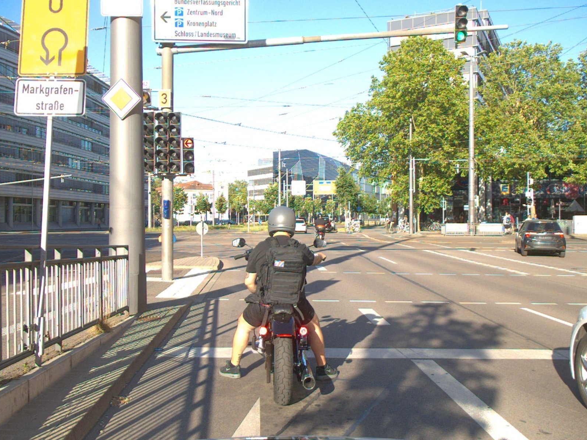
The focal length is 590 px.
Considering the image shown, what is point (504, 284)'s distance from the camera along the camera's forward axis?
573 inches

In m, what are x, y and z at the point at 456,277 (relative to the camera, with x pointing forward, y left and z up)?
(16.01, -4.36, -1.48)

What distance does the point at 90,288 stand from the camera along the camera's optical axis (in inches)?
251

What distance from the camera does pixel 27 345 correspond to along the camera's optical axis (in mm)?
4739

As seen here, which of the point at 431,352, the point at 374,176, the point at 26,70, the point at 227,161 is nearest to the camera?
the point at 26,70

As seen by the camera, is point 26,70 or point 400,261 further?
point 400,261

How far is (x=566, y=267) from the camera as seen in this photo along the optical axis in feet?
64.2

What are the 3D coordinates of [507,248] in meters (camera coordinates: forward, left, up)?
(29.31, -10.44, -1.34)

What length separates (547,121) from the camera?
64457mm

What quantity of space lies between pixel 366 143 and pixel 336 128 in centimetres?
369

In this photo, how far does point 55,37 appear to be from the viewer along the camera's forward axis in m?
5.17

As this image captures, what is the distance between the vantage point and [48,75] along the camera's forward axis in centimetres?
535

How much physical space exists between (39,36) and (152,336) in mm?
3420

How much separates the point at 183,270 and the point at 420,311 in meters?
8.30

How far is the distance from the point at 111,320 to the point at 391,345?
3383 millimetres

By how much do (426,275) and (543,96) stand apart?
53.9m

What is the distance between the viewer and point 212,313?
9.50 meters

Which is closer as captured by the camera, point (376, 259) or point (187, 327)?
point (187, 327)

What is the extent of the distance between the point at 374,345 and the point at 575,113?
6278 centimetres

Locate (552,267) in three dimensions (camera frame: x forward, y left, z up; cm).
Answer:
(1966, -848, -147)

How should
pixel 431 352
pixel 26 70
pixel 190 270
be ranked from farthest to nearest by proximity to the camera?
pixel 190 270, pixel 431 352, pixel 26 70

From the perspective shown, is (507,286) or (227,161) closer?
(507,286)

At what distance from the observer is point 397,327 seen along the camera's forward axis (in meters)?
8.46
